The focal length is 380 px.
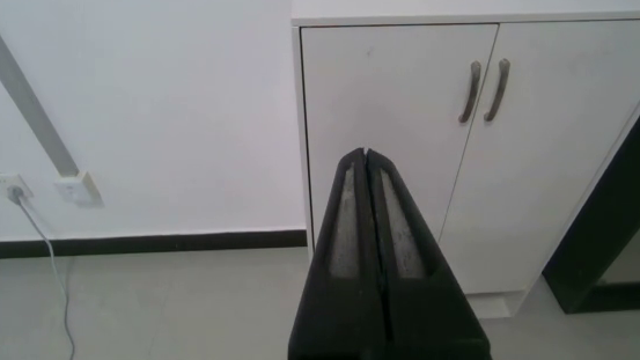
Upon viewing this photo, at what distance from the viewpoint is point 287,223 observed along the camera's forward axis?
1.013m

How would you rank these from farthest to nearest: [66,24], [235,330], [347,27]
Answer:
[235,330] > [66,24] > [347,27]

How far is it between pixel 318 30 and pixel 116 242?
0.886m

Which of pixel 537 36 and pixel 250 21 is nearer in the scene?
pixel 537 36

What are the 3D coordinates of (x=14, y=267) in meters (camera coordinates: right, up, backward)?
(-0.820, -0.236, -1.044)

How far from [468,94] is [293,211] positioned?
23.68 inches

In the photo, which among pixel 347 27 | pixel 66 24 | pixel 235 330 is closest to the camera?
pixel 347 27

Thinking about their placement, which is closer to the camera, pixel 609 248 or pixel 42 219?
pixel 609 248

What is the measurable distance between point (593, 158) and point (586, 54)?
0.185 meters

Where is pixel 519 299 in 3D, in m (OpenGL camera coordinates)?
(0.443, -0.266, -0.827)

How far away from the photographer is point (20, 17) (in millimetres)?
647

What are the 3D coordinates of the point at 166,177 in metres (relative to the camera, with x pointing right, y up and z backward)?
(-0.356, 0.006, -0.891)

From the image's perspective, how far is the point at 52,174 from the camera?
86.5cm

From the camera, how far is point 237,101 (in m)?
0.759

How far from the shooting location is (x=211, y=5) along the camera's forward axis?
2.097 ft

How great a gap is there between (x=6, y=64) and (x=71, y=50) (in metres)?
0.120

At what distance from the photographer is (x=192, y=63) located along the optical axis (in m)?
0.705

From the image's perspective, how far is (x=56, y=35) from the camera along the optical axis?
666mm

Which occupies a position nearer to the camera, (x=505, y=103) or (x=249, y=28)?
(x=505, y=103)

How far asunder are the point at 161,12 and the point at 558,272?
3.311 ft

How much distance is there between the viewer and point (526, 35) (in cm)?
42.4

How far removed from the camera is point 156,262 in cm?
103.6

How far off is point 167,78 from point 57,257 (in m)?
0.680
